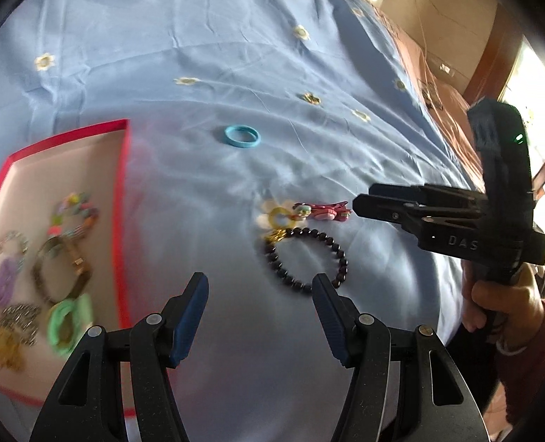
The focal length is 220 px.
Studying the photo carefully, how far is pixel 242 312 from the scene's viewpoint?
133 millimetres

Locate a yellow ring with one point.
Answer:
(281, 216)

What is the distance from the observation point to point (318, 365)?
118 millimetres

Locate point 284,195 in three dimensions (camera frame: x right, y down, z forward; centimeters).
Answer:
(1.2, -2.4, 20.7)

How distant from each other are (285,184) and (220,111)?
0.431 ft

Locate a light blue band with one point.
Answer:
(242,135)

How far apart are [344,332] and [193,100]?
12.53 inches

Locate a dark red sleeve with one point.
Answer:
[522, 374]

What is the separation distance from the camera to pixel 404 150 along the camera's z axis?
1.025ft

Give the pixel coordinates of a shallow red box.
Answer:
(105, 219)

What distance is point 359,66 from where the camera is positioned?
1.531ft

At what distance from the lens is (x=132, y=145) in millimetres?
205

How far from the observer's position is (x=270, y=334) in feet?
0.416

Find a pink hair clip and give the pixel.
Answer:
(323, 211)

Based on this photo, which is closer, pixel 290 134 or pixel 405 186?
pixel 405 186

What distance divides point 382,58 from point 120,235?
72.8 cm

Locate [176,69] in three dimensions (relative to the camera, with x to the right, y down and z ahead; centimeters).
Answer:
(-17.4, -28.6, 30.2)

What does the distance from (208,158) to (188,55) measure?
292 millimetres

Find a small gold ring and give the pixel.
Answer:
(310, 98)

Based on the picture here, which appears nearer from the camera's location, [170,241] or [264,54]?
[170,241]

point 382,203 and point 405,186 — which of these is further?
point 405,186

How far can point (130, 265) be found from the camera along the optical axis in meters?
0.133

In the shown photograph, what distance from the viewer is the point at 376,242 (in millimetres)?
191
